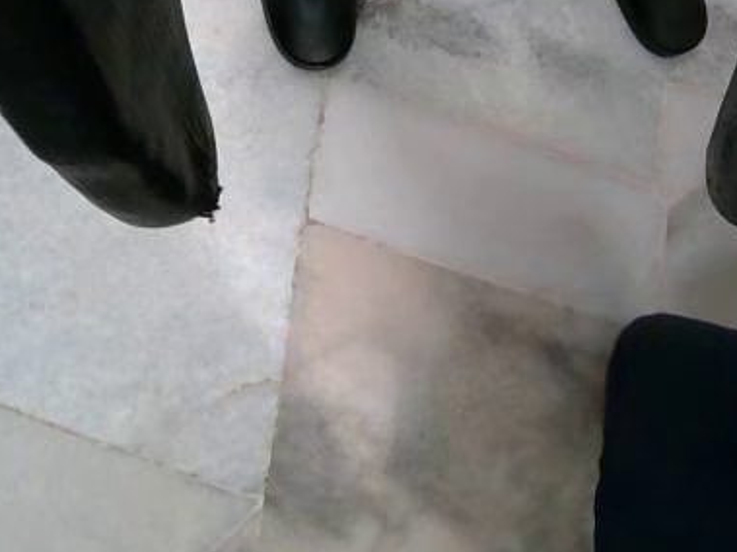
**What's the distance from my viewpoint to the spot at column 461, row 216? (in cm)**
around 60.0 cm

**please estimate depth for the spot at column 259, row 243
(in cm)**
around 59.0 cm

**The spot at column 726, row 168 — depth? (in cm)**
around 9.3 cm

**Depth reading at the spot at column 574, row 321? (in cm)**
around 61.4 cm

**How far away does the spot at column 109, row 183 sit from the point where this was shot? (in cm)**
around 8.0 cm

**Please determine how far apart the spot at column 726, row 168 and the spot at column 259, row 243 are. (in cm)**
around 51.2 cm

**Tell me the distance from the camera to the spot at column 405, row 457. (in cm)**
around 61.3 cm

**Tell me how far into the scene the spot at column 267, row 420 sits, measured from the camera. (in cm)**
around 60.1 cm

